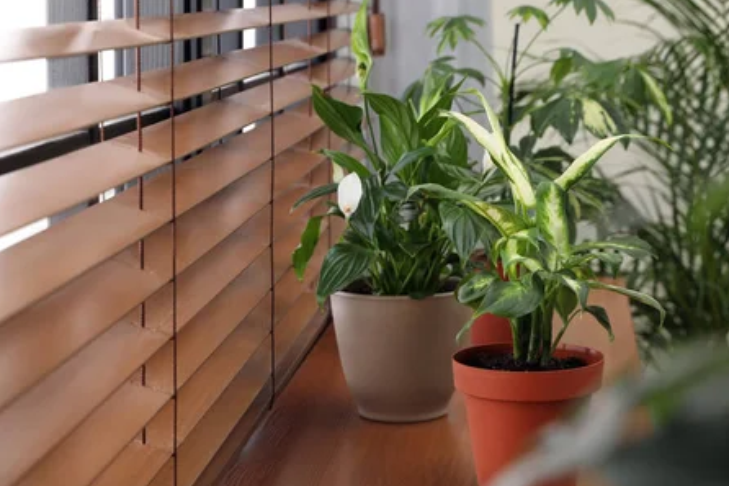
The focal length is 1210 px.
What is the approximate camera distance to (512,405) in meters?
1.26

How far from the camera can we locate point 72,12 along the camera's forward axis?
3.86 feet

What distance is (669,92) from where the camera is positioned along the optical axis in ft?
9.15

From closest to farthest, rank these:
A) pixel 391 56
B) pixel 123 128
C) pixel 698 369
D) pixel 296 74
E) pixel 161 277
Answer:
pixel 698 369, pixel 161 277, pixel 123 128, pixel 296 74, pixel 391 56

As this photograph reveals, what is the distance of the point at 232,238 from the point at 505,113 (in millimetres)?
641

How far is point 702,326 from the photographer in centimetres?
281

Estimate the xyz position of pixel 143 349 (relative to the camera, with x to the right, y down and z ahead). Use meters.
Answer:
(-0.19, 0.09, 1.01)

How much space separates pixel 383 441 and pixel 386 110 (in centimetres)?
40

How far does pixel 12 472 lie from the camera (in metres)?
0.73

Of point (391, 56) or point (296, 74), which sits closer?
point (296, 74)

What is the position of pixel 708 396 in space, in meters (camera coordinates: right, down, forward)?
(0.08, 0.03, 0.27)

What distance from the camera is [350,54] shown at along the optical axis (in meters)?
2.57

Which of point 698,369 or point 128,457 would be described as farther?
point 128,457

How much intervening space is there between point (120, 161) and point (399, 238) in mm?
559

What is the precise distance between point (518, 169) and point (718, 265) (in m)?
1.65

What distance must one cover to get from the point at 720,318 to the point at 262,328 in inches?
61.9

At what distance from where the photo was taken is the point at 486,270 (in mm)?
1309

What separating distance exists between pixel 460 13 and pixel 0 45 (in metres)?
2.08

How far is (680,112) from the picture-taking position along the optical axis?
2.80m

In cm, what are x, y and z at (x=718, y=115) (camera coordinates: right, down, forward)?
(81, -29, 280)

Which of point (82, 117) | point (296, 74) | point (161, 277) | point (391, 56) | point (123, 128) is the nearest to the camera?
point (82, 117)

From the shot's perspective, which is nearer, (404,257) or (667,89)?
(404,257)

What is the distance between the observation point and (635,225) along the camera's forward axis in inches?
113
